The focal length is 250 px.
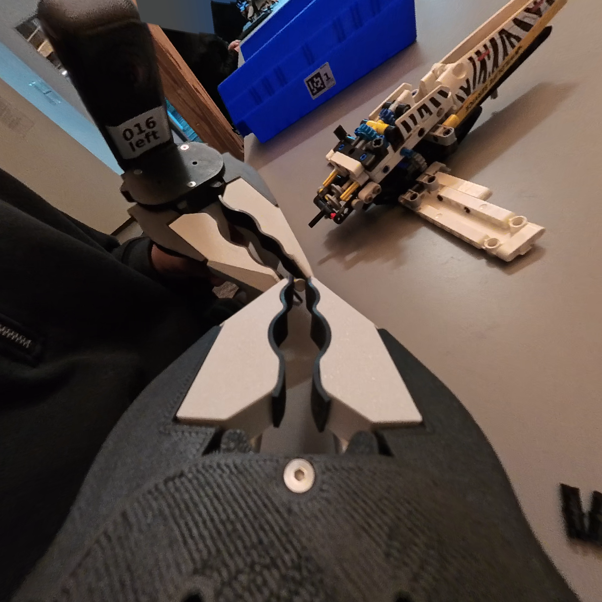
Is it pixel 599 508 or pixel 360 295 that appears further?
pixel 360 295

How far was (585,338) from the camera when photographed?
0.371 feet

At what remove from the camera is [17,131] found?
277.5 cm

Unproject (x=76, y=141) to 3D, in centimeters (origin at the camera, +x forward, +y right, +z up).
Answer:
(303.4, -269.5, 191.5)

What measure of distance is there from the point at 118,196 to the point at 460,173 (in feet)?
14.288

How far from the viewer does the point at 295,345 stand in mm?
198

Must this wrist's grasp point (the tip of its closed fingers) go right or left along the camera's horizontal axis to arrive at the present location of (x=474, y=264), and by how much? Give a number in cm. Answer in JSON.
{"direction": "right", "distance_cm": 10.6}

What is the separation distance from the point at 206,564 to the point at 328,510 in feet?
0.068

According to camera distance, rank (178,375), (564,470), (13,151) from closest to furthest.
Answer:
(178,375) < (564,470) < (13,151)

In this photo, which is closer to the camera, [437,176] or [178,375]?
[178,375]

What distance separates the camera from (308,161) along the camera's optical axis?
13.22 inches

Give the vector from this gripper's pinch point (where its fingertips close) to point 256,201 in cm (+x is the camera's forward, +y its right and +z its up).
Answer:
(2.9, -3.2, 5.7)

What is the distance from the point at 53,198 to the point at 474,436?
4.591 m

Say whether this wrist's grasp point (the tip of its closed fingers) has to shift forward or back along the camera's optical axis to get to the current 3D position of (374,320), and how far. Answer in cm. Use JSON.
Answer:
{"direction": "forward", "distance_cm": 1.9}

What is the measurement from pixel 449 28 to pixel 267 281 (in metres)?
0.412

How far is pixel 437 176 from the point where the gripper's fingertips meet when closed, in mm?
135

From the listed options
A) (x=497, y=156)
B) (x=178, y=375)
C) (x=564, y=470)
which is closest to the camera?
(x=178, y=375)

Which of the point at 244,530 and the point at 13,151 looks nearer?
the point at 244,530

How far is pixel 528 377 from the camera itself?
0.383ft

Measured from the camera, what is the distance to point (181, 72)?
4.510 ft

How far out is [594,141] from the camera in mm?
154

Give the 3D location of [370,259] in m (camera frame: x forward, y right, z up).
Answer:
(0.200, 0.055, 0.033)

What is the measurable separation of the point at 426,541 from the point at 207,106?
6.489ft

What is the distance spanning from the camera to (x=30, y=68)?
290.8 centimetres

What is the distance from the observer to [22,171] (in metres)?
2.923

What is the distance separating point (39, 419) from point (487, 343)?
26.1 centimetres

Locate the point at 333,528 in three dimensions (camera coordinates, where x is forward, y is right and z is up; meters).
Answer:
(0.043, 0.006, -0.039)
